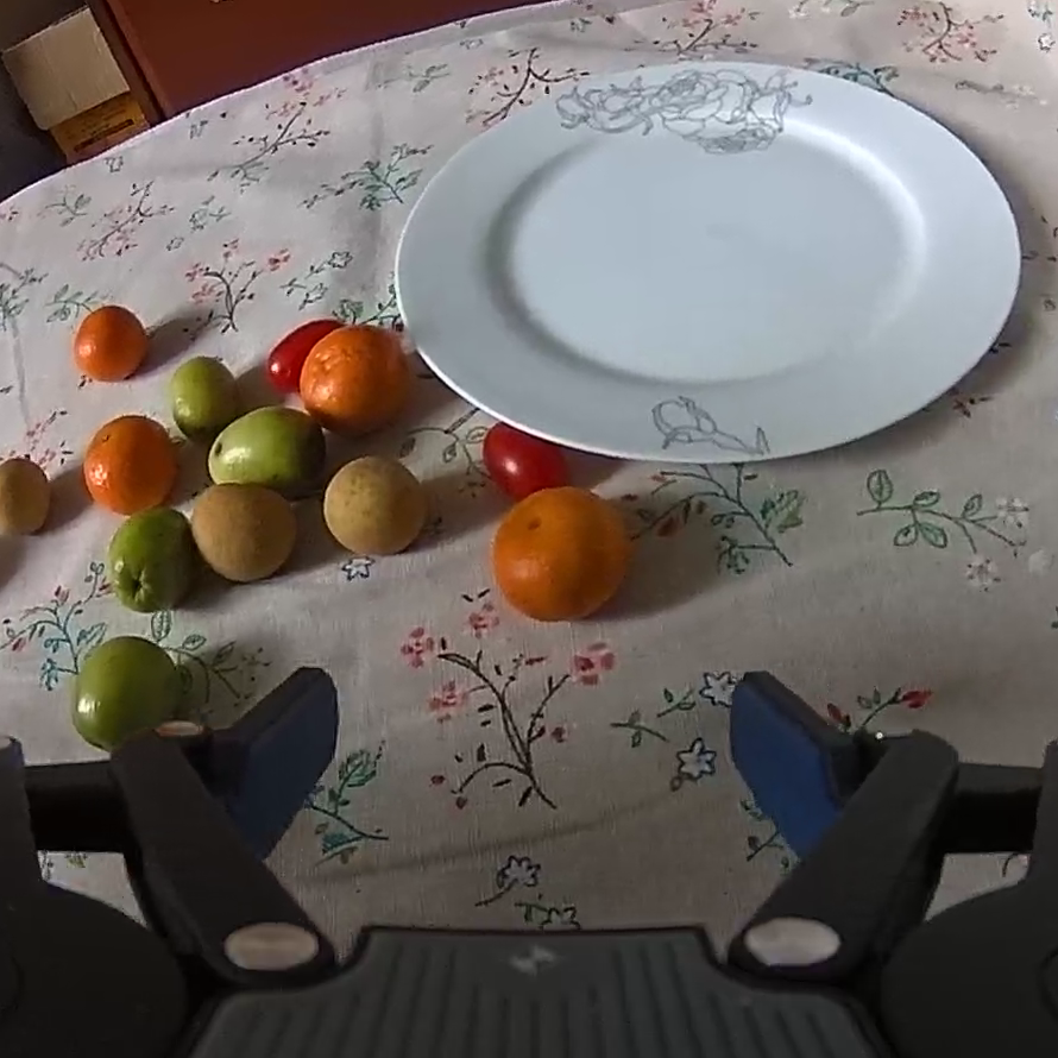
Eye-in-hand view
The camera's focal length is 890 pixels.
To bring the white plate at pixel 736,260 to the brown round fruit at pixel 241,523, is the motion to the right or to the left in the image?
Answer:
left
Which horizontal direction in the frame leads the orange at pixel 558,556 to the tomato at pixel 288,358?
Answer:
left
Is the orange at pixel 558,556 narrow enough for the fingers, given they open to 60 millimeters? Return a boolean.
Answer:
true
Which direction in the image, down or up, should the tomato at pixel 288,358 be moved toward the brown round fruit at pixel 241,523?
Answer:
down
For the brown round fruit at pixel 241,523 to reach the white plate at pixel 736,260, which vertical direction in the image does it need to move?
Answer:
up
For the white plate at pixel 736,260 to reach the orange at pixel 558,556, which vertical direction in the image does it need to move?
Answer:
down
